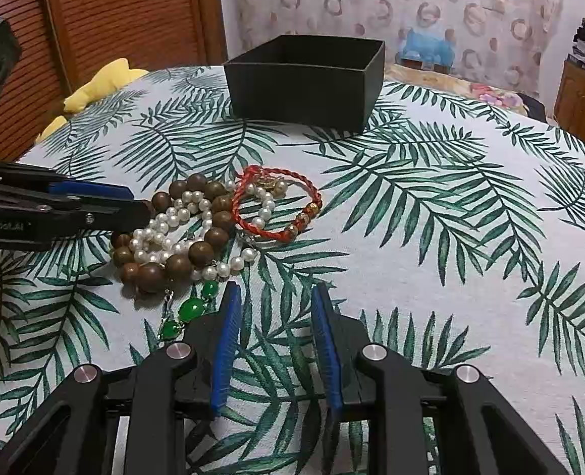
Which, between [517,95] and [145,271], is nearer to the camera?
[145,271]

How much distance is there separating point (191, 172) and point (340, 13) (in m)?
2.07

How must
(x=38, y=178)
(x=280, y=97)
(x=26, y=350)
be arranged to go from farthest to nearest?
1. (x=280, y=97)
2. (x=38, y=178)
3. (x=26, y=350)

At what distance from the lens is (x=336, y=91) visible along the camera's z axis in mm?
228

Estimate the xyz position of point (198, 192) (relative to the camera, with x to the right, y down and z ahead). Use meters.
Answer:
(-0.059, -0.028, 0.188)

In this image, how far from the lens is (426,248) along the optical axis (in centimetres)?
16.4

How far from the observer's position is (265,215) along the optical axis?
183 mm

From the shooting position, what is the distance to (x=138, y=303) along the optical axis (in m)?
0.15

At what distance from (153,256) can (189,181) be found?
6.0 centimetres

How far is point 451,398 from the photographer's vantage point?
6.6cm

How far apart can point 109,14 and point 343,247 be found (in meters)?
1.17

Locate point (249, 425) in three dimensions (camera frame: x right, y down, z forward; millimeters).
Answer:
(-16, 77, 109)

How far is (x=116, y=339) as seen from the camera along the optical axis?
0.14 meters

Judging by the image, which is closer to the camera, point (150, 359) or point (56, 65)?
point (150, 359)

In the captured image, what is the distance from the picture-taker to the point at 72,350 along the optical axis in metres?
0.13

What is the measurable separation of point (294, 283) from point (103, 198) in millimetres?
113

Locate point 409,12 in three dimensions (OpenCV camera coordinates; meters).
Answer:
(0.775, -1.413, 1.505)

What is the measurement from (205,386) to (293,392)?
6.2 cm

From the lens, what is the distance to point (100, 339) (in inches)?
5.29

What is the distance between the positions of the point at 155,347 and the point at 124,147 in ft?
0.72

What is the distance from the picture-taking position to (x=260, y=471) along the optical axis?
95mm

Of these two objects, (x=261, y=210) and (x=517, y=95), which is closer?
(x=261, y=210)

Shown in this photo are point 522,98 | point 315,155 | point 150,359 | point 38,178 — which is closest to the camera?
point 150,359
